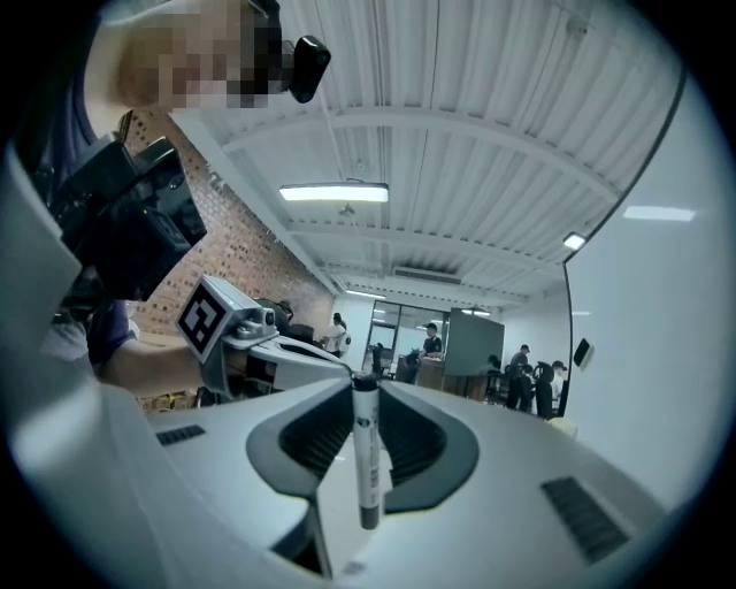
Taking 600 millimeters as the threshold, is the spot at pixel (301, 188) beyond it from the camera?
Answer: yes
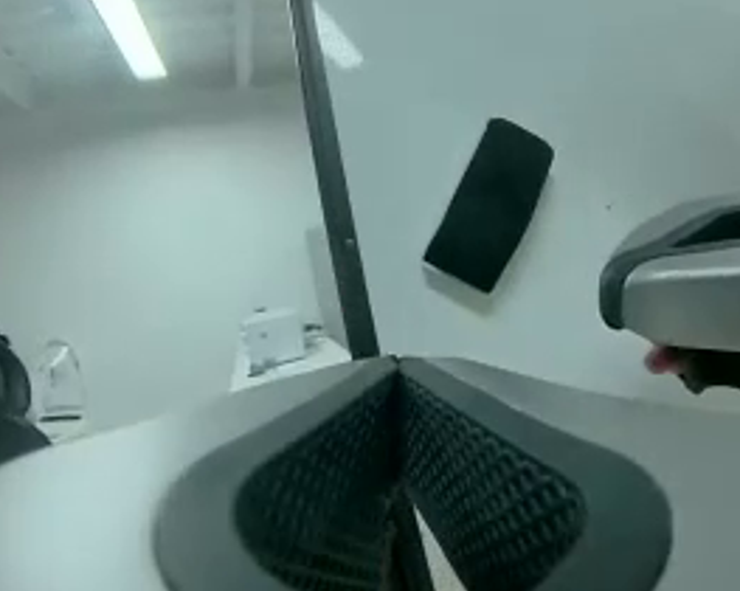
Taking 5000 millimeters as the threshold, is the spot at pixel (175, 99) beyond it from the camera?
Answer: no
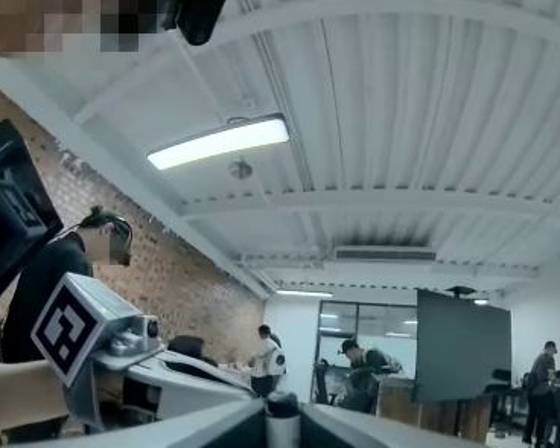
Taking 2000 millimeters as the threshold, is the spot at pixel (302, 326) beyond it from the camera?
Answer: yes
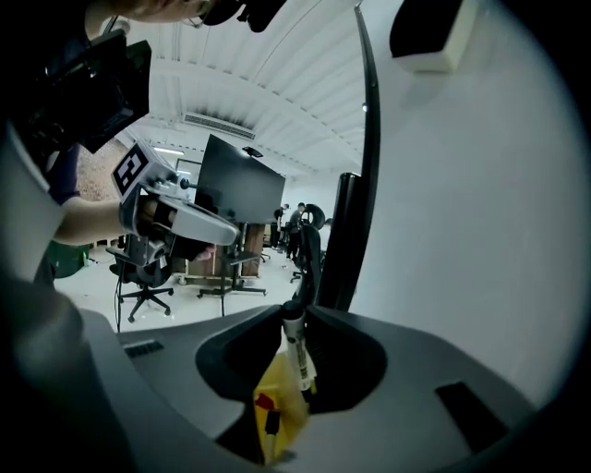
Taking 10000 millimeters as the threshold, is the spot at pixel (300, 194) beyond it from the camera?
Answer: no
